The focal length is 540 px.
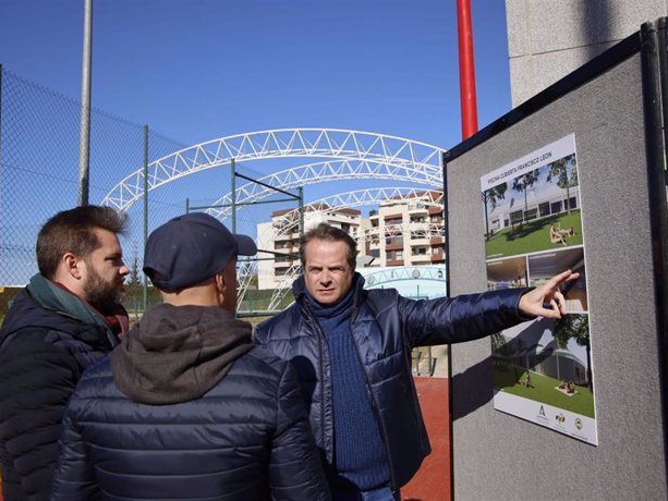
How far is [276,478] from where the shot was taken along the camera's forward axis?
54.0 inches

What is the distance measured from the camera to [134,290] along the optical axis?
10.0 m

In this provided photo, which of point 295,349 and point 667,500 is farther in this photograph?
point 295,349

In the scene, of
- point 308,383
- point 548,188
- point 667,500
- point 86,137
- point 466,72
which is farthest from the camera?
point 86,137

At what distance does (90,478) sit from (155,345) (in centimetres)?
46

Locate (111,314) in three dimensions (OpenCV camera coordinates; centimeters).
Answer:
(-94, 27, 229)

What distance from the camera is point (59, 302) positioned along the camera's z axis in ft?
6.39

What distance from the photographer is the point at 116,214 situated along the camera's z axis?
7.73 feet

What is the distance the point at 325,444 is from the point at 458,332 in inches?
28.4

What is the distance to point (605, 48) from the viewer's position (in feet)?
8.55

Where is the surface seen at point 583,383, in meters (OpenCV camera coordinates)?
(0.79, 0.42, 1.75)

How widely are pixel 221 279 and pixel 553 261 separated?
1141 mm

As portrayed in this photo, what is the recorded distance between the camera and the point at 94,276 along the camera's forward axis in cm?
215

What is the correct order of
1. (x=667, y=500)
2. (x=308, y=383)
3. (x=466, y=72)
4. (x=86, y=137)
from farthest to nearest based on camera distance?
(x=86, y=137) > (x=466, y=72) > (x=308, y=383) > (x=667, y=500)

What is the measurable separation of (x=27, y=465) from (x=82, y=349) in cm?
39

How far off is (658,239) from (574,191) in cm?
40

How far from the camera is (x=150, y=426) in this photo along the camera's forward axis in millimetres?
1331

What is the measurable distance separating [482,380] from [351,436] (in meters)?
0.63

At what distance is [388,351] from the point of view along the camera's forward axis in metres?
2.36

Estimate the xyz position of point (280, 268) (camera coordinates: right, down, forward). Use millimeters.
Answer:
(-5923, 1994, 60232)

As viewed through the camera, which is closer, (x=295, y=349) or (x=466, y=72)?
(x=295, y=349)

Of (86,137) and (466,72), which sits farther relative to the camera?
(86,137)

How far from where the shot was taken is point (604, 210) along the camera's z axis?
64.8 inches
